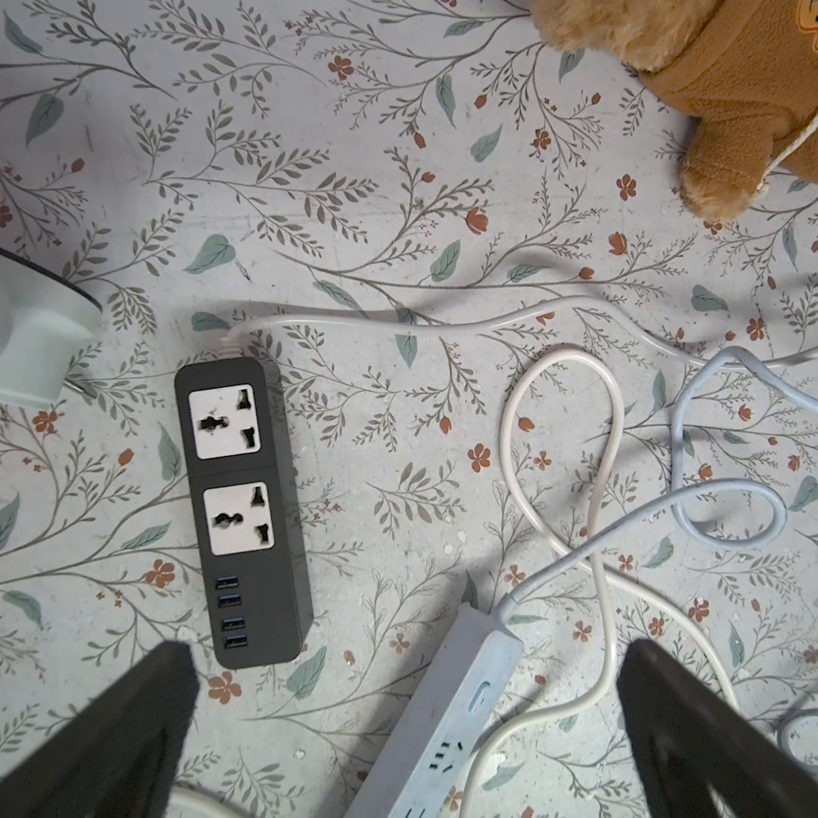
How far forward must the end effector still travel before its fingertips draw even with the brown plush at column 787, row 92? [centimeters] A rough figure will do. 26
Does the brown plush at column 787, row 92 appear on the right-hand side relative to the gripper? yes
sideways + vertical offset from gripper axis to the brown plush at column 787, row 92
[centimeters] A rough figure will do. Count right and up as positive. [22, 12]
